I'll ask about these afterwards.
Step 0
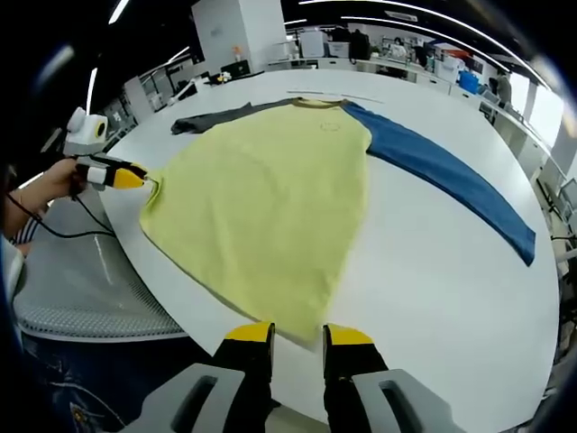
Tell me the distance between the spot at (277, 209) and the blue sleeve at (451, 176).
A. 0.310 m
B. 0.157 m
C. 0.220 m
C
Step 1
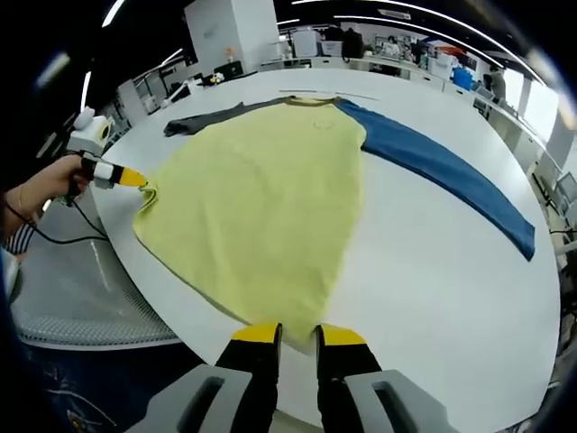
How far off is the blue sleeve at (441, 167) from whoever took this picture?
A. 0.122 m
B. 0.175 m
B
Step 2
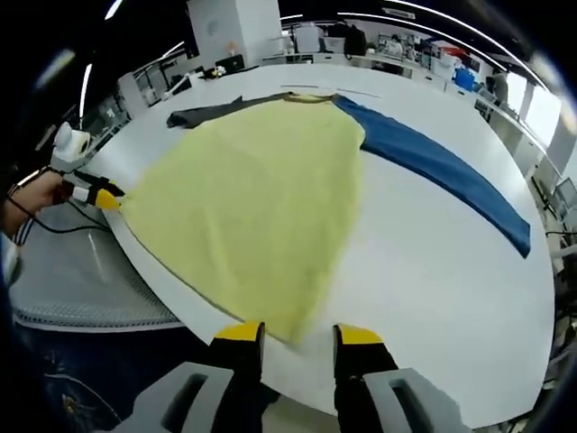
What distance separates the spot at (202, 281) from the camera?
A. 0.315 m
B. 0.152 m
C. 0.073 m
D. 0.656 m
B
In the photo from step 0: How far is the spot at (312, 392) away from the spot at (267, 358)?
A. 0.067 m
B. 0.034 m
A
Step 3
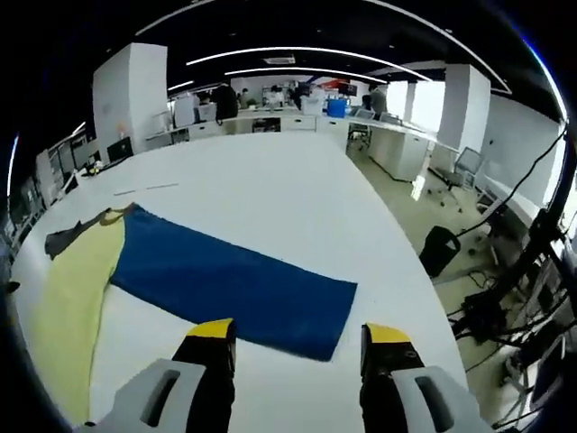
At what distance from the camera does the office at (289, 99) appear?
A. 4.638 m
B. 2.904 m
A
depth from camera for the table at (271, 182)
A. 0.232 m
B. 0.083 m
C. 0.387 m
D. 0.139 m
C
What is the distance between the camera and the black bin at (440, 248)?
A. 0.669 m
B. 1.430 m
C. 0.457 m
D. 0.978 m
D
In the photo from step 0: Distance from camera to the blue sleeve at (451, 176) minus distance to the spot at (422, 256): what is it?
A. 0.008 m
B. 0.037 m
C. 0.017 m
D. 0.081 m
B
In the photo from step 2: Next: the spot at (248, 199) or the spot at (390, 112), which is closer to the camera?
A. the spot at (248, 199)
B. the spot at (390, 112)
A
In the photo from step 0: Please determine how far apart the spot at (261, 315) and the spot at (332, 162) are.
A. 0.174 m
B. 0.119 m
A
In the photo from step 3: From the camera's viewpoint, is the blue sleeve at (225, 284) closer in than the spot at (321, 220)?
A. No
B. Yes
B
